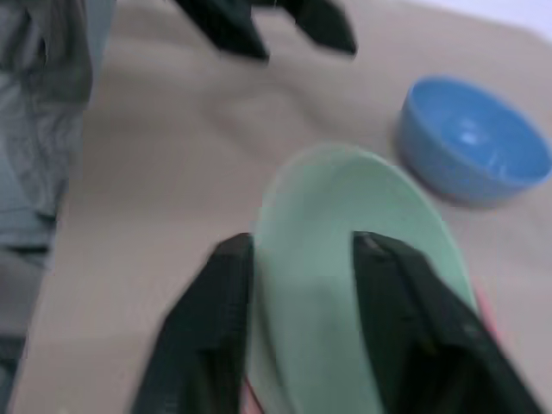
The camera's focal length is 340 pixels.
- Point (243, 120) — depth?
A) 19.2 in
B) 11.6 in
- B)
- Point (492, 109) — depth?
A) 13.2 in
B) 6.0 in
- A)
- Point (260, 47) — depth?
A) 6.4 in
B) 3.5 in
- A)
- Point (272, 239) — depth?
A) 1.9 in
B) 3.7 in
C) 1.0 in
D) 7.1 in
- B)
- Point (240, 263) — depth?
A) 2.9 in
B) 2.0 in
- A)
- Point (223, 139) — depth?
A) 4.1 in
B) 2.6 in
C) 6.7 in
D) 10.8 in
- D)
